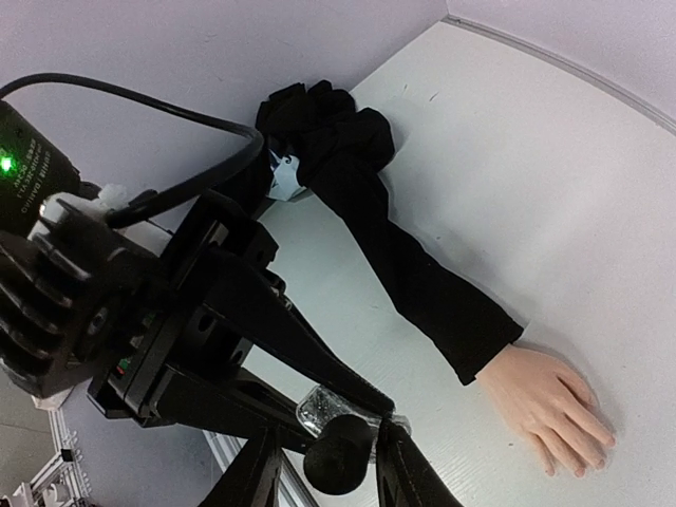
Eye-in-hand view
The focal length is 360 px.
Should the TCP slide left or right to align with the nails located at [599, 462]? Right.
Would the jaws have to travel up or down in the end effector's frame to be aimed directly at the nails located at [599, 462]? Down.
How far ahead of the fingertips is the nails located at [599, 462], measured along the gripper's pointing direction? 2.9in.
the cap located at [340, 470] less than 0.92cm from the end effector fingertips No.
